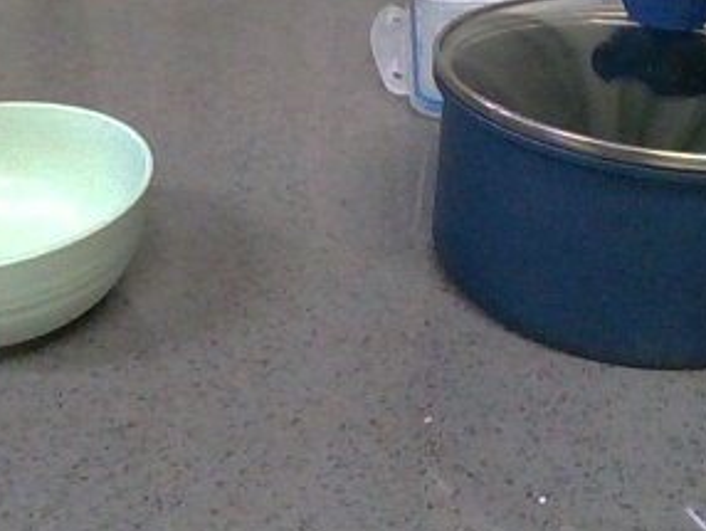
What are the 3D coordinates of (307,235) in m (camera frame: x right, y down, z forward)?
(-0.021, -0.014, 0.449)

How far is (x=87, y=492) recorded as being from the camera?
30.7 cm

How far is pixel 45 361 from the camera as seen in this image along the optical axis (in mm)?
362

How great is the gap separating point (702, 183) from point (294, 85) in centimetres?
32.6

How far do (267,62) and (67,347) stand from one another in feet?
1.029

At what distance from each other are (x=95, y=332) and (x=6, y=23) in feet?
1.303

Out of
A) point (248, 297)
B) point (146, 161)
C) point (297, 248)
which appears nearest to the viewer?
point (146, 161)

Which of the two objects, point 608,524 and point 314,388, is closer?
point 608,524

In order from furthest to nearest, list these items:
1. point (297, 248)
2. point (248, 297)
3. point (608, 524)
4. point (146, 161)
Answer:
point (297, 248)
point (248, 297)
point (146, 161)
point (608, 524)

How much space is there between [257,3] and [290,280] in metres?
0.385

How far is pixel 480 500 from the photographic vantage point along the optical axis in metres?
0.314

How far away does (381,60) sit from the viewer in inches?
24.84

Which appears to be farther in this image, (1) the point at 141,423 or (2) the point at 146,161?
(2) the point at 146,161

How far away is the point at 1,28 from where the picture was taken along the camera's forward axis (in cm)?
67.8

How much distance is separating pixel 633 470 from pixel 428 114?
0.290 metres

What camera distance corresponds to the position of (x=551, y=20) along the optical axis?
42.4 centimetres

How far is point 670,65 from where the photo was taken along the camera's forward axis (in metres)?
0.373

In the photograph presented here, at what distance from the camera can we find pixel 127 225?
1.159 ft

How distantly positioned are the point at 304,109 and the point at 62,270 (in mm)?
265

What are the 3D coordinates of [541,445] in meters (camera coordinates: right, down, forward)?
(0.063, 0.060, 0.336)

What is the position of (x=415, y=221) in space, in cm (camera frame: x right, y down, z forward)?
(2.9, -2.1, 46.4)

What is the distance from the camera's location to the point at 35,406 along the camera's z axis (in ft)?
1.120

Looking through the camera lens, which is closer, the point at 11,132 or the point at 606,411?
the point at 606,411
